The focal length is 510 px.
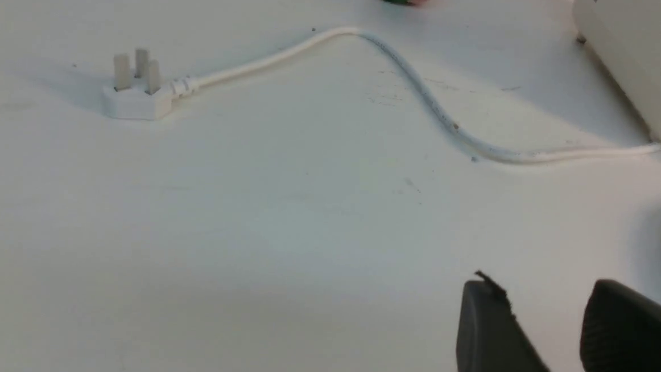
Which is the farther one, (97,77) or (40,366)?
(97,77)

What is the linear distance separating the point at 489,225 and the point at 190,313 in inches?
7.48

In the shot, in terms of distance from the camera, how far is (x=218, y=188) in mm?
278

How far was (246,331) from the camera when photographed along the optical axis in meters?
0.223

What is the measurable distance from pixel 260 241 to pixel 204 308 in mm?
47

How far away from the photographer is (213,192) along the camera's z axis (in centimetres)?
27.5

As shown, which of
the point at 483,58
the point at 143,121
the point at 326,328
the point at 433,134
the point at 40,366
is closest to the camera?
the point at 40,366

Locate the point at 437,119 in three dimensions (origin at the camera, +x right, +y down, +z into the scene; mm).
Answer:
(82, -51, 391)

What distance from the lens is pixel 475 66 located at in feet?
1.547

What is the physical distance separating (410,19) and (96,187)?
1.157 ft

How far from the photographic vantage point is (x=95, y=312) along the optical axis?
0.692 feet

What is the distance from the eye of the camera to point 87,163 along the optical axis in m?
0.264

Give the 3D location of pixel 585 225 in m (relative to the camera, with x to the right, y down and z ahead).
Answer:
(0.175, 0.027, 0.350)

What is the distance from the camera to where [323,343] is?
0.230 metres

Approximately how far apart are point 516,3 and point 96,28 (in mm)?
483

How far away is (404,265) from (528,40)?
380 mm

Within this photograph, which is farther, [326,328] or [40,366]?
[326,328]

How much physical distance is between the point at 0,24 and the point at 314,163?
21.1cm

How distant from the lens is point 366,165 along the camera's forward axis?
0.327 m

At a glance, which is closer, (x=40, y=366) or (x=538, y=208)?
(x=40, y=366)

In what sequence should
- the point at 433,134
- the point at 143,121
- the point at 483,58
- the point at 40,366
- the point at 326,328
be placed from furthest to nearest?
the point at 483,58, the point at 433,134, the point at 143,121, the point at 326,328, the point at 40,366

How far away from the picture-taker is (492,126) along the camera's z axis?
40.7 centimetres

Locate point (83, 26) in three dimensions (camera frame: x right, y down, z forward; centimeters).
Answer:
(-16.2, -10.5, 34.4)
